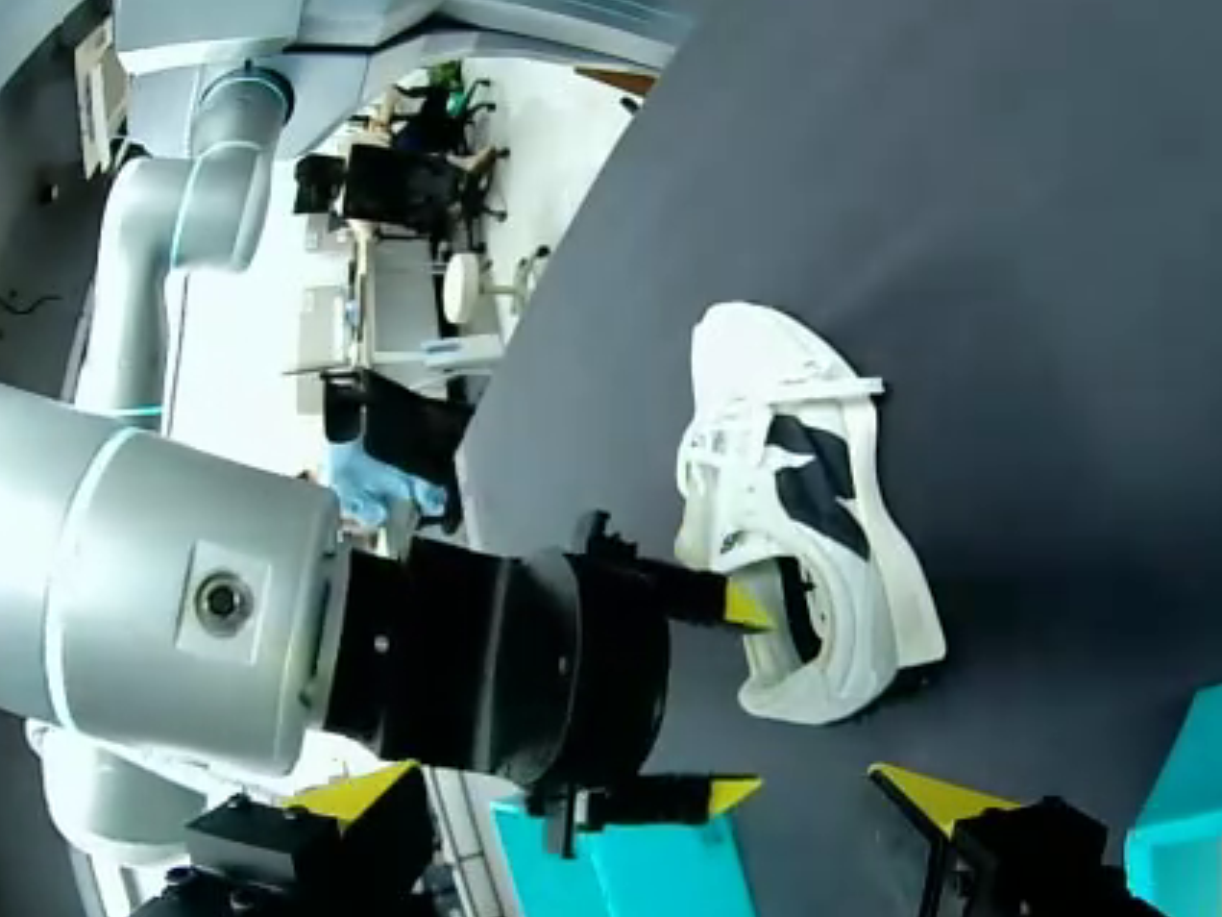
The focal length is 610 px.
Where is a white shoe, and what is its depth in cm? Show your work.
Position in the image: (776, 459)
Edges: (679, 537), (878, 488)
Apparent size = √((878 - 679)² + (537 - 488)²) = 205 px
Physical size ≈ 12.6 cm
Depth = focal length × physical size / apparent size = 610 × 12.6 / 205 = 37.5 cm
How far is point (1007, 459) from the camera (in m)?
0.286
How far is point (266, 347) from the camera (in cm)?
321.1
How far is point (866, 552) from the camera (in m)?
0.328
